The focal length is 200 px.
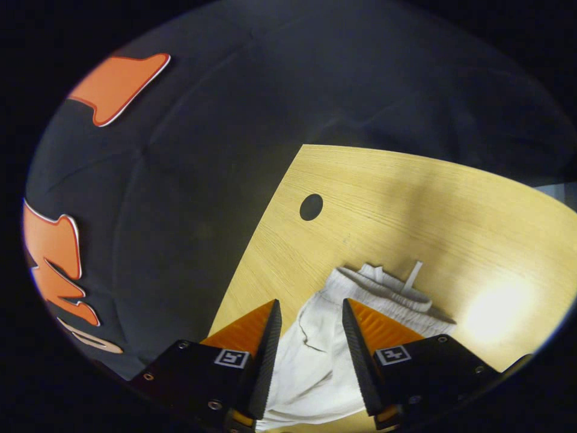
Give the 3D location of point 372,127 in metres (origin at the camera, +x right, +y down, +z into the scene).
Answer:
(0.180, -0.230, 0.370)

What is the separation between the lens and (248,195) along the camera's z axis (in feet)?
1.159

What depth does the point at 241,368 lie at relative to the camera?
54 mm

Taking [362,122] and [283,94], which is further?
[362,122]

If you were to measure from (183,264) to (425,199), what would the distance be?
0.394 metres

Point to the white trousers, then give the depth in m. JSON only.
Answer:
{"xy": [333, 336], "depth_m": 0.192}

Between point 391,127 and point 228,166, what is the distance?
0.365 metres

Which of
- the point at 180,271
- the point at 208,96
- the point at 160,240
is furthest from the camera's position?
the point at 180,271

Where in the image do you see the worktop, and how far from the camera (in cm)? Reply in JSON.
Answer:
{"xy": [461, 205], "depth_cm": 14.3}

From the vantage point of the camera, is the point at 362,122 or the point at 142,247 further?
the point at 362,122

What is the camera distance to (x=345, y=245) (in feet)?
0.771

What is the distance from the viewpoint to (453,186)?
15.4 centimetres

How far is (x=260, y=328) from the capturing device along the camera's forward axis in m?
0.094

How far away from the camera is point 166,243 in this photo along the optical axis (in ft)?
0.936

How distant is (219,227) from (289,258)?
14.4 cm

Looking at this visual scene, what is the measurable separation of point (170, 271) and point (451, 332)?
426 millimetres

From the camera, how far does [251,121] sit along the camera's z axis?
0.285m

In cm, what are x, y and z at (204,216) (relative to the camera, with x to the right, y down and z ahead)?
(-14.2, -0.2, 31.5)

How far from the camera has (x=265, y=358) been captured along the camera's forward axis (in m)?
0.071
